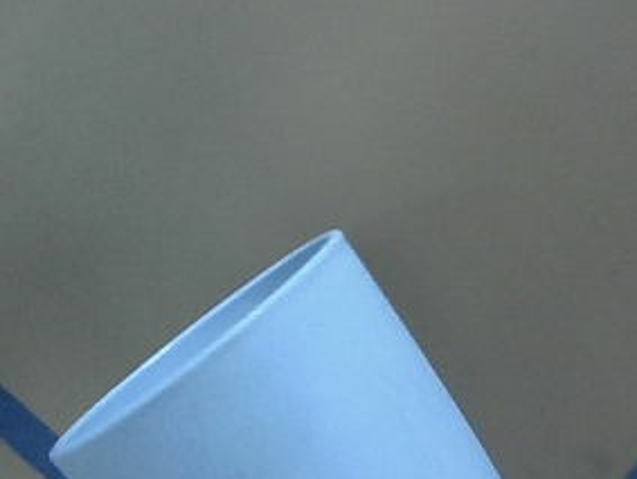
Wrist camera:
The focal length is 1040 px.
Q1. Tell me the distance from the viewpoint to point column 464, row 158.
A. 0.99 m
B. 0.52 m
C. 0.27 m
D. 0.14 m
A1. C

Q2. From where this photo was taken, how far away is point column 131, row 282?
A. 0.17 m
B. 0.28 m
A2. B

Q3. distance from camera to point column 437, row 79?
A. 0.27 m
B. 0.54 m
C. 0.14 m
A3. A

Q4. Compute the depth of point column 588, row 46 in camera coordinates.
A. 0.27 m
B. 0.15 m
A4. A

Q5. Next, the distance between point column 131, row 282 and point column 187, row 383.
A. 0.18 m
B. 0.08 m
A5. B

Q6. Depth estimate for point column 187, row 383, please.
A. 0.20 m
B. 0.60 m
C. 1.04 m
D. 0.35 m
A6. A

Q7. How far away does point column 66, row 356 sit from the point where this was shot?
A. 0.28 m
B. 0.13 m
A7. A

